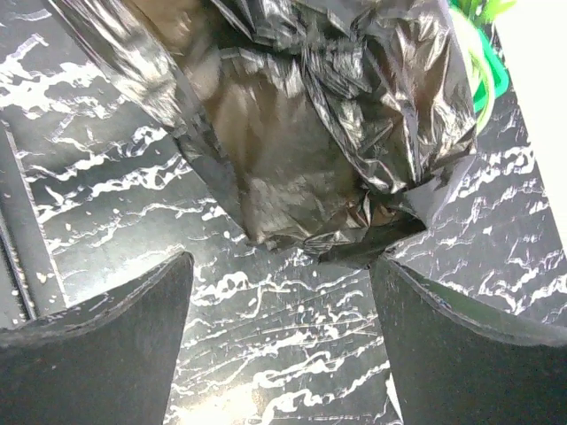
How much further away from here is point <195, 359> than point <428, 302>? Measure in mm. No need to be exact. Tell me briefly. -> 332 millimetres.
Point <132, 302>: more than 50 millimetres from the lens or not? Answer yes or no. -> Yes.
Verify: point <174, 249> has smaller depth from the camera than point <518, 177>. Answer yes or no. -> Yes.
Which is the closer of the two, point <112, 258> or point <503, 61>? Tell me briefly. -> Looks like point <112, 258>.
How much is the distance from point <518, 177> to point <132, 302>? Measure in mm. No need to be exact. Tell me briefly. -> Straight line: 617 millimetres.
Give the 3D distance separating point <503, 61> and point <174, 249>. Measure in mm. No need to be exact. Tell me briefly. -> I'd say 581 millimetres.
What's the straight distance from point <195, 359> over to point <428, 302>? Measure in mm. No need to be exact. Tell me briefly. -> roughly 394 millimetres
